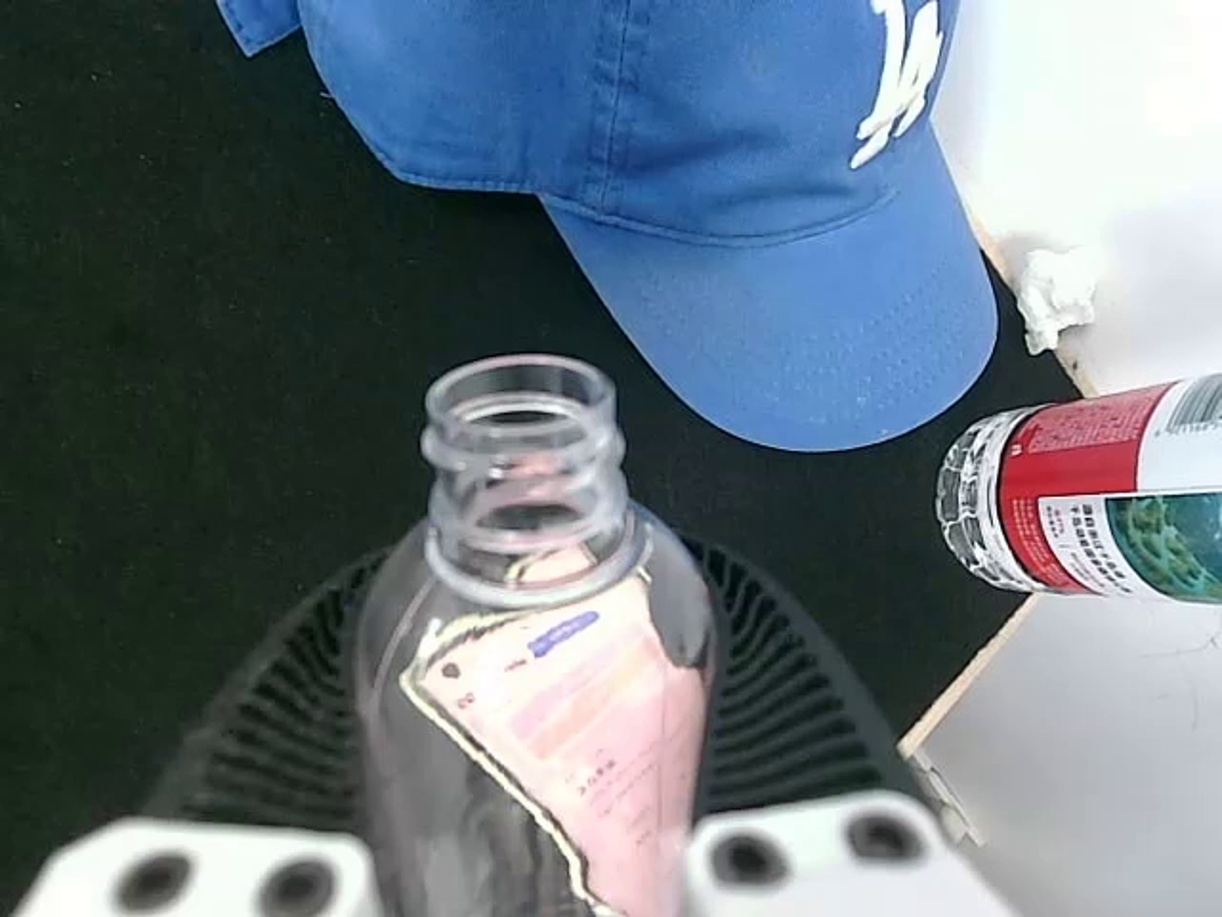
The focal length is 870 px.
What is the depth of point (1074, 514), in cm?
23.6
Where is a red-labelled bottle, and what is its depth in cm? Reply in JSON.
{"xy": [1089, 490], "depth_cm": 23.0}
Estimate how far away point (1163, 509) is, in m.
0.209
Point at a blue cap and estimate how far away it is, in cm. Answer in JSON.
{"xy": [671, 190], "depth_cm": 22.2}
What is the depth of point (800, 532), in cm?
27.7
